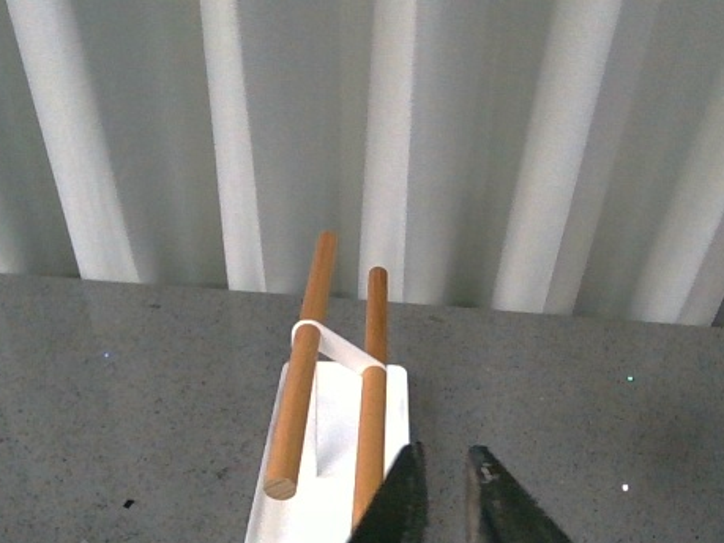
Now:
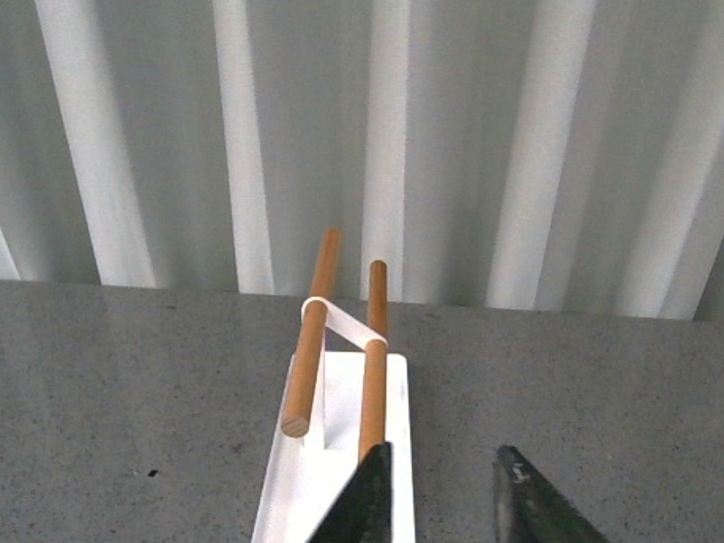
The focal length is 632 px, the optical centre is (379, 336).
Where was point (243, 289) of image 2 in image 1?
[233, 285]
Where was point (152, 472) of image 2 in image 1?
[127, 503]
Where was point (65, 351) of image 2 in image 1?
[38, 356]
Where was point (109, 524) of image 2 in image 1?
out of view
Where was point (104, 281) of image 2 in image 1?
[84, 275]
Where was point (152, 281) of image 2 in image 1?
[134, 275]
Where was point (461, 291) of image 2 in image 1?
[466, 291]
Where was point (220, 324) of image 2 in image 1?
[206, 326]
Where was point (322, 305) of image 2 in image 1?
[315, 329]
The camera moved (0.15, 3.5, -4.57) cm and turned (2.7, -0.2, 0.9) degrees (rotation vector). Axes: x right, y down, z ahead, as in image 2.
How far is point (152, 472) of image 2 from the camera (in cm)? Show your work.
Same point in image 1: (127, 503)
Lens distortion: small
Without the rotation = (127, 503) rotated by (-2.7, 0.2, -0.9) degrees = (129, 539)
Parallax in y = 539 - 472 = 67 px
Pixels from centre = 539 - 336 = 203 px
Depth = (focal length * move down - pixels from centre * move ahead) / parallax = (632 * 3.5 - 203 * (-4.57)) / 67 = (2212 - (-927.71)) / 67 = 3139.71 / 67 = 46.9 cm
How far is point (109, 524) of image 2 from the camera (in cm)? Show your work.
Same point in image 1: out of view, so can't triangulate
Depth by eye ≈ 42.3 cm
